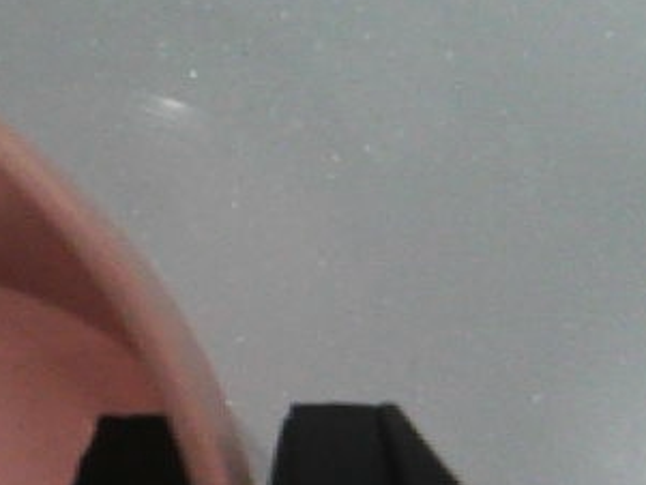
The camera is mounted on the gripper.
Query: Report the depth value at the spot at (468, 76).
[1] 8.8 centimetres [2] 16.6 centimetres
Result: [2] 16.6 centimetres
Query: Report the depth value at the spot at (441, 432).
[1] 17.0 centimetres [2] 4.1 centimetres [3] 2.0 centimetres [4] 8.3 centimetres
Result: [1] 17.0 centimetres
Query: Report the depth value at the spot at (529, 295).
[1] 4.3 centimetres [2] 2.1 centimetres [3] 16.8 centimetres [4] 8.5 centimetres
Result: [3] 16.8 centimetres
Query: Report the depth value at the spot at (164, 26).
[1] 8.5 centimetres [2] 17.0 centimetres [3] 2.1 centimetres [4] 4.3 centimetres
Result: [2] 17.0 centimetres
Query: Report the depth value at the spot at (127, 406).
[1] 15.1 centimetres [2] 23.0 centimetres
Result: [1] 15.1 centimetres
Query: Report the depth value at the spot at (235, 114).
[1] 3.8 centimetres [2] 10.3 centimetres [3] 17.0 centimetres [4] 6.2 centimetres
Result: [3] 17.0 centimetres
